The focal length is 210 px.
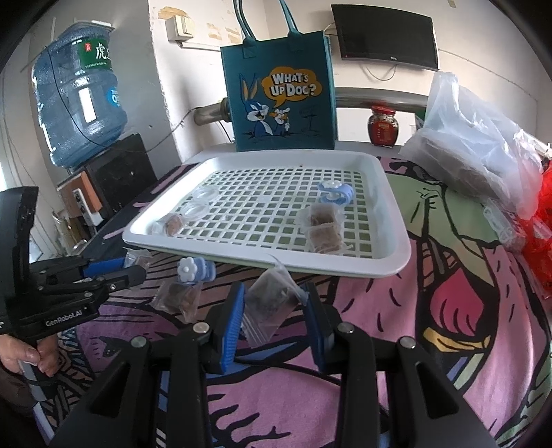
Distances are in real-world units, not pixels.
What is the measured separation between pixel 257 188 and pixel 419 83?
1.598 metres

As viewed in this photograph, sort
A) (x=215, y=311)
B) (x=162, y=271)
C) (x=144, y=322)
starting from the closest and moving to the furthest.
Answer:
(x=215, y=311)
(x=144, y=322)
(x=162, y=271)

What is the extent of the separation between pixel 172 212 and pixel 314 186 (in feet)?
0.693

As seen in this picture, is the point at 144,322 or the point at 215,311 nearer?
the point at 215,311

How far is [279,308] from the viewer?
10.4 cm

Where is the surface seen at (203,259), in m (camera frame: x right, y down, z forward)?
(-0.058, 0.022, 0.170)

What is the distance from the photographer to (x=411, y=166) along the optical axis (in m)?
0.327

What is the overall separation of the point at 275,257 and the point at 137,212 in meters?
0.320

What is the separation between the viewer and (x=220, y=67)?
2.067ft

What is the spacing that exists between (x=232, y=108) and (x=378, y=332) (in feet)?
1.748

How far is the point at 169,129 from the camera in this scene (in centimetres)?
49.3

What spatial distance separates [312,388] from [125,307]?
0.638ft

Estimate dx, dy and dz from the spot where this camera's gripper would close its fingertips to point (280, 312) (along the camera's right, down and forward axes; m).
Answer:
(0.002, 0.006, -0.023)

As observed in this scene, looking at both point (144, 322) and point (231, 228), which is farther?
point (231, 228)

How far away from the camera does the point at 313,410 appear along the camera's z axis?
9.4cm

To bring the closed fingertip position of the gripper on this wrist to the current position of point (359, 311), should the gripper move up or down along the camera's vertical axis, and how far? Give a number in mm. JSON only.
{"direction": "down", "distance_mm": 24}

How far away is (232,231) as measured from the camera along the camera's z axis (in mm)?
229

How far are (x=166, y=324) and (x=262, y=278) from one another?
0.113 metres

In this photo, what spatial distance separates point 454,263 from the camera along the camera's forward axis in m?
0.154

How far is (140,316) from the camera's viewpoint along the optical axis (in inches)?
6.47

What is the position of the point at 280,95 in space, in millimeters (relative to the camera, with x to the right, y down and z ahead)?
(16, -321, 420)

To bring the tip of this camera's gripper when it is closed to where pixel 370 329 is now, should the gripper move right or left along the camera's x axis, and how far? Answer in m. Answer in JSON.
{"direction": "right", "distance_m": 0.070}

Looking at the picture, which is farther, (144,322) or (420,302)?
(144,322)

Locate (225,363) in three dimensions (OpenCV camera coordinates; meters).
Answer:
(-0.017, 0.047, 0.065)

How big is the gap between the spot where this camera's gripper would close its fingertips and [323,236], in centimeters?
7.3

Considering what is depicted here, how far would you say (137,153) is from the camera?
471mm

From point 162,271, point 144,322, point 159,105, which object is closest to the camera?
point 144,322
